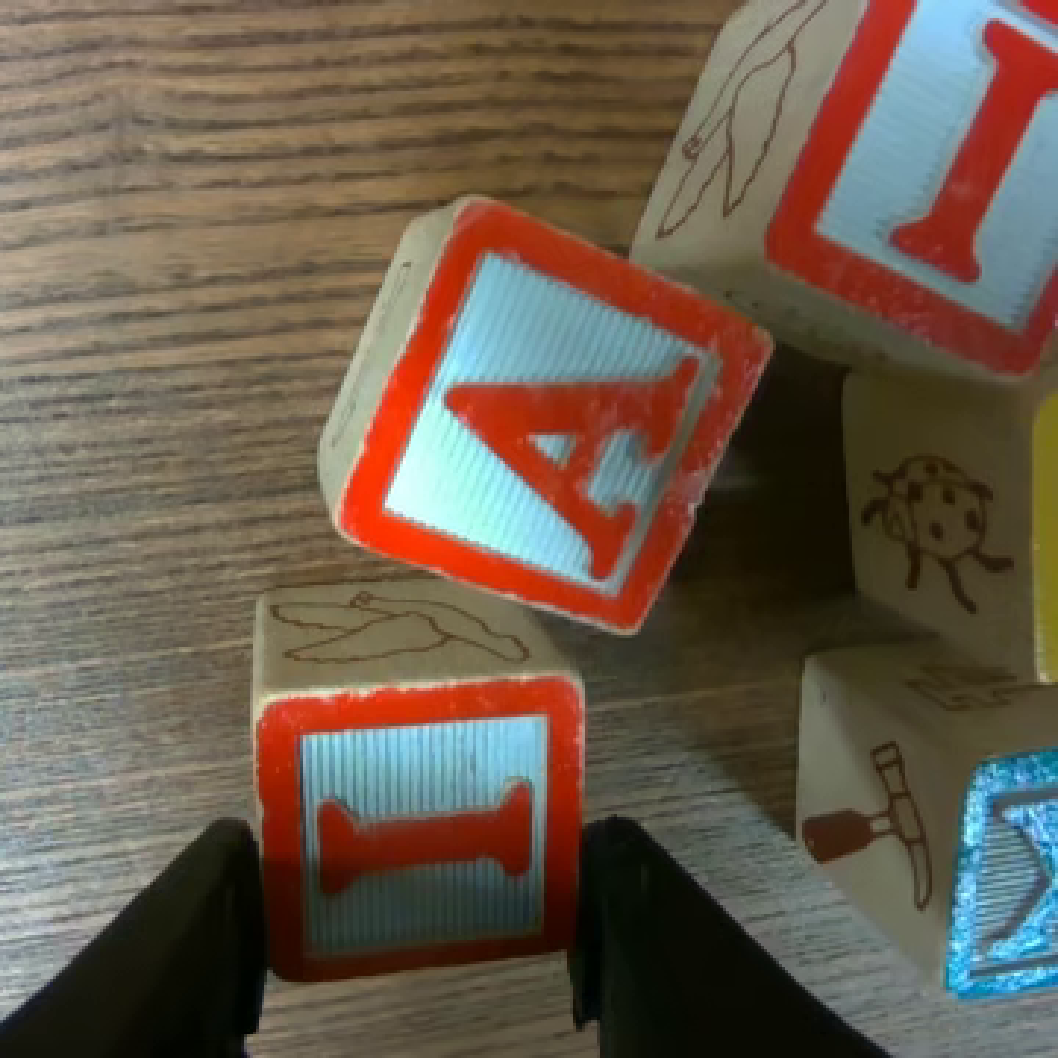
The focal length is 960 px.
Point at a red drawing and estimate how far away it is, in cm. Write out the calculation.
Location: (380, 847)
Opposite edges: (322, 849), (532, 825)
Span in the image = √((532 − 322)² + (849 − 825)²) = 211 px
Physical span ≈ 2.0 cm
Depth = focal length × physical span ÷ span in the image = 960 × 2.0 ÷ 211 = 9.1 cm
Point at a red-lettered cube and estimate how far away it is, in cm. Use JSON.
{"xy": [915, 133], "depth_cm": 7.8}
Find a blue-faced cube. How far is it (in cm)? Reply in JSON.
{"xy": [1000, 803], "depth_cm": 9.6}
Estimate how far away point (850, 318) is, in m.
0.084
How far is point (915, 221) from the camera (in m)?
0.079
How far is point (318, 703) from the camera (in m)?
0.086
